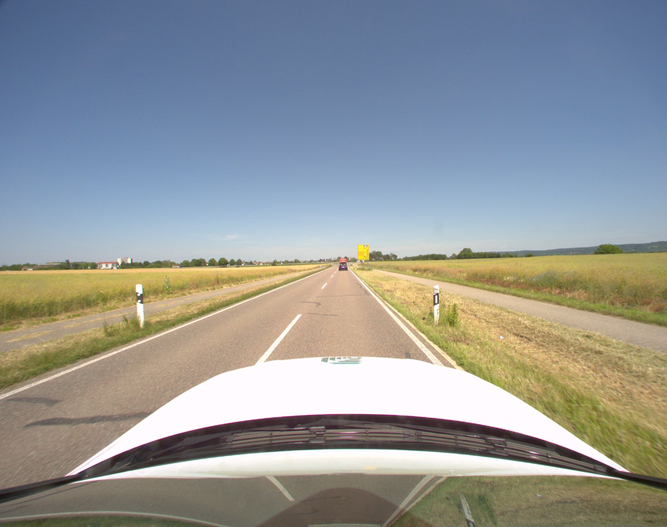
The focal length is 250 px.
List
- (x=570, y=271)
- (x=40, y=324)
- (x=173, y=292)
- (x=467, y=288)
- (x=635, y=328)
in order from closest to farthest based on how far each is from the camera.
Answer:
(x=635, y=328) → (x=40, y=324) → (x=570, y=271) → (x=467, y=288) → (x=173, y=292)

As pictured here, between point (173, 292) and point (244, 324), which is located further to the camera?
point (173, 292)

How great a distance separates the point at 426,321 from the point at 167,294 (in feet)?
52.8

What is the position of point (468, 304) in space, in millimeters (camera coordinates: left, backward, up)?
(-4783, -9182, -1551)

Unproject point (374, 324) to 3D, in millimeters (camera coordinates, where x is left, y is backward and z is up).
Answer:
(-895, -6166, -1533)

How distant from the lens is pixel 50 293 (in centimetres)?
1000

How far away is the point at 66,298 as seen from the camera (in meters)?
10.4

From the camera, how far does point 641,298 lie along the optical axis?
8307 mm

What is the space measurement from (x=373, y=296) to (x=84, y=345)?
919 cm

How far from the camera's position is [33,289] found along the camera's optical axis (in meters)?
10.1

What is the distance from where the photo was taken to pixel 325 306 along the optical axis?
343 inches

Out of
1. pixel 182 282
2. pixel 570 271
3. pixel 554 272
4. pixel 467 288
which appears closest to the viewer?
pixel 570 271

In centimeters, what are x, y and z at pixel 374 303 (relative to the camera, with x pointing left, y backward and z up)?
(-136, -924, -152)

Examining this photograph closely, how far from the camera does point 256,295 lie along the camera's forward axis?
13.1 meters

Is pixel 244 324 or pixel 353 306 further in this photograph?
pixel 353 306

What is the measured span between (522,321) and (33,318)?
16.5 m

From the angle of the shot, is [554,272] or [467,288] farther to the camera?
[467,288]

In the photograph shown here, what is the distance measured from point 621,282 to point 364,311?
32.5 feet

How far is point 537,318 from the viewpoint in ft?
22.5

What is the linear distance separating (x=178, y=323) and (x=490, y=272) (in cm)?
1871

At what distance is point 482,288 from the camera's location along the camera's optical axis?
15133mm

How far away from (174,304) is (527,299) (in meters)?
16.6

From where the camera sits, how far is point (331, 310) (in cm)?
799
